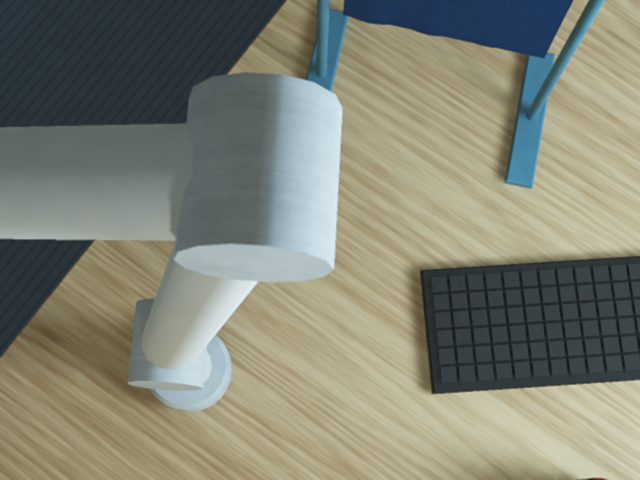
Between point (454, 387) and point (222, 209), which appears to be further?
point (454, 387)

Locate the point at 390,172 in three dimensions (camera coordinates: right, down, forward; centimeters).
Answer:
(7.7, -7.4, 111.1)

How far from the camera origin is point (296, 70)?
3.743ft

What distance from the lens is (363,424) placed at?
1041 millimetres

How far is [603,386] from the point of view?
1.05m

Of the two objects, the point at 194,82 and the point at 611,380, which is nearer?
the point at 611,380

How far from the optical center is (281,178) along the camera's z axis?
39.5cm

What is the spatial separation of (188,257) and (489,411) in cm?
69.5

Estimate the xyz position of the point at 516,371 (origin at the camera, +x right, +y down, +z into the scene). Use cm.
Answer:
(20.1, 13.5, 104.0)

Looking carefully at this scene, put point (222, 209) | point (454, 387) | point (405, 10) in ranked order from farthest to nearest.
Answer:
point (454, 387) → point (405, 10) → point (222, 209)

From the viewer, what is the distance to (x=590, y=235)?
109.6 centimetres

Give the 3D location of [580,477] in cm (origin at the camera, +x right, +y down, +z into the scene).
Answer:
(26.5, 24.1, 103.0)

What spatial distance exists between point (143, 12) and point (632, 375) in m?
1.15

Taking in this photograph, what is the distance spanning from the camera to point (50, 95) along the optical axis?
1.79 m

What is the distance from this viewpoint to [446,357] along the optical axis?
104.3cm

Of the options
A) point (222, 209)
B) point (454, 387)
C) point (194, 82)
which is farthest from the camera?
point (194, 82)

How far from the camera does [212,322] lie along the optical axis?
24.71 inches

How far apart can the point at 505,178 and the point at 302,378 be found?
30.9cm

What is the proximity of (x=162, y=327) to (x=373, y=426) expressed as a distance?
1.328ft

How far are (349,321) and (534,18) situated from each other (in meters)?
0.37

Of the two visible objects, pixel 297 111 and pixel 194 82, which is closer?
pixel 297 111

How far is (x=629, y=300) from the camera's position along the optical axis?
106.0 centimetres

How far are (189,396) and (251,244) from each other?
65.3cm
